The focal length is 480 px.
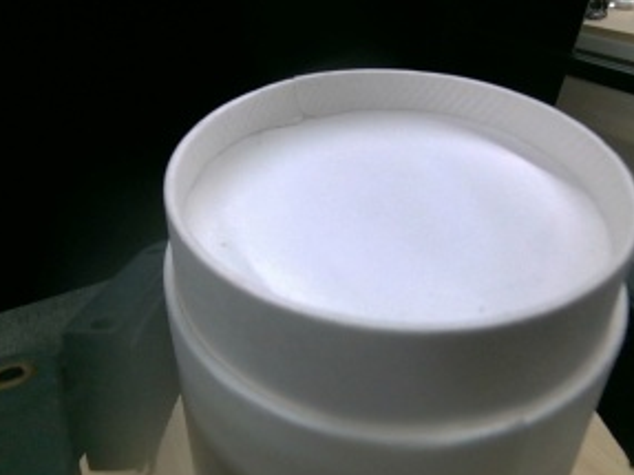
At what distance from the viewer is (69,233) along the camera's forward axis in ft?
3.963

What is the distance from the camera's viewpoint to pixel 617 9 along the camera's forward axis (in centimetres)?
150.9

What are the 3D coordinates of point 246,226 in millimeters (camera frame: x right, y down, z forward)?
(-11, -2, 74)

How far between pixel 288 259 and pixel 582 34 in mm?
1596

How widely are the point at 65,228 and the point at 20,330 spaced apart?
425 millimetres

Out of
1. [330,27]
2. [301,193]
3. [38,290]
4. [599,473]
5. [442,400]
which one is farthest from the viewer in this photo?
[38,290]

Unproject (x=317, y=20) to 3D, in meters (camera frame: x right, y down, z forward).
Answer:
(0.001, -0.507, 1.118)

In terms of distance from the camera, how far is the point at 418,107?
98mm

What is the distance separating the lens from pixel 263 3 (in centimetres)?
109.4

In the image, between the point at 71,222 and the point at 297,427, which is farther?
the point at 71,222

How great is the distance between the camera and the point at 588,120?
144.8 centimetres

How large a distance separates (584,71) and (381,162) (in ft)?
3.825

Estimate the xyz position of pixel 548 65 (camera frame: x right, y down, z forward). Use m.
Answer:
(0.562, -0.417, 1.140)

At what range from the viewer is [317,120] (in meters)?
0.095

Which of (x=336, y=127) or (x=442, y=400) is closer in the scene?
(x=442, y=400)

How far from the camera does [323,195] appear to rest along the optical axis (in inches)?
3.12

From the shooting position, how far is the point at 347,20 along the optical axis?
1118mm

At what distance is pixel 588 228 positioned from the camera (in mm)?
71

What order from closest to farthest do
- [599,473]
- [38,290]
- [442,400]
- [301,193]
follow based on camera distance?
[442,400] → [301,193] → [599,473] → [38,290]

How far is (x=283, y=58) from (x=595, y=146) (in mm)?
1172

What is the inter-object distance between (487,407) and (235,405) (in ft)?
0.105

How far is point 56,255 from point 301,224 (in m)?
1.328

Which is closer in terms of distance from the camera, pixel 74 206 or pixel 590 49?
pixel 74 206
